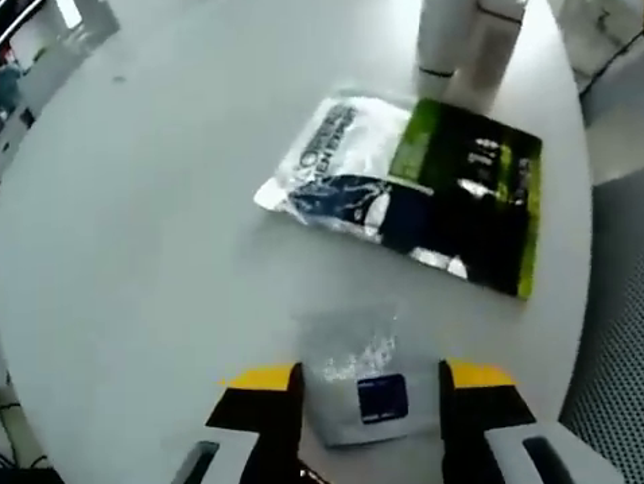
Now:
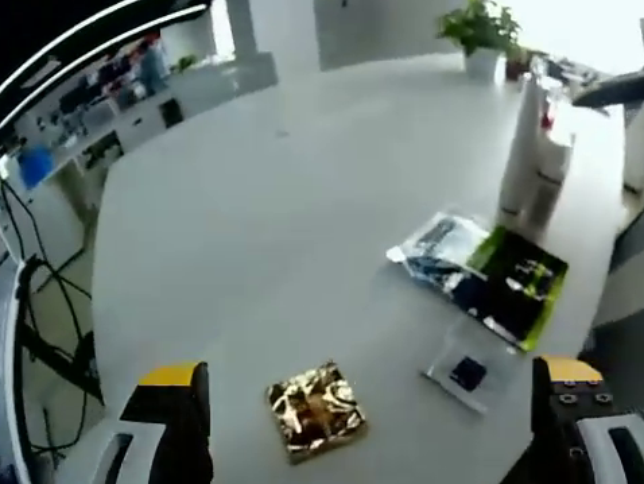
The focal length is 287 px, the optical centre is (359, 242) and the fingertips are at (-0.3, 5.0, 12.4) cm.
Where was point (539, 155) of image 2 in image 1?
out of view
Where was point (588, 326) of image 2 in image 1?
[589, 232]
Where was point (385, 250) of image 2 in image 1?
[255, 192]
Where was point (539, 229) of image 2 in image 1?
[489, 93]
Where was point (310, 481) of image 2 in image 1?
out of view
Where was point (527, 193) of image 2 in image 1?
[464, 41]
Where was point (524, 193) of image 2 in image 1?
[460, 42]
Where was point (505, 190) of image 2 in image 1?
[426, 43]
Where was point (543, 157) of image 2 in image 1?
out of view
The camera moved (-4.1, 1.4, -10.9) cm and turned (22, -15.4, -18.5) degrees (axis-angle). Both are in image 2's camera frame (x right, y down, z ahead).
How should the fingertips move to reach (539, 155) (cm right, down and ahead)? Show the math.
Same point in image 1: out of view, so can't triangulate
Estimated depth: about 21.8 cm
Right of the camera: about 16.6 cm
Down from the camera: about -8.0 cm
From the fingertips = (right, down, depth) - fingertips = (16.6, -8.0, 21.8) - (-0.3, 5.0, 12.4) = (16.9, -13.0, 9.4) cm
Between the fingers? no
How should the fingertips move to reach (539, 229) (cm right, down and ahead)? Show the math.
Same point in image 1: (489, 93)
Lens distortion: too large to triangulate
Estimated depth: about 26.2 cm
Right of the camera: about 19.1 cm
Down from the camera: about -1.3 cm
From the fingertips = (right, down, depth) - fingertips = (19.1, -1.3, 26.2) - (-0.3, 5.0, 12.4) = (19.4, -6.3, 13.8) cm
Between the fingers? no
